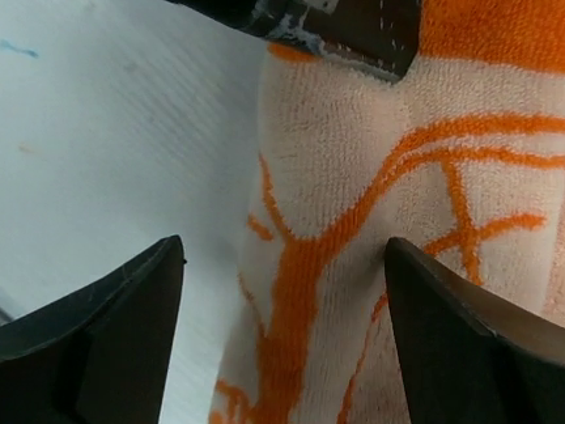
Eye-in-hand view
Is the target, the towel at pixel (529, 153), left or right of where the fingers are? right
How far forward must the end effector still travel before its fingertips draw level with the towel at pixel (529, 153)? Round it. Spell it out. two centimetres
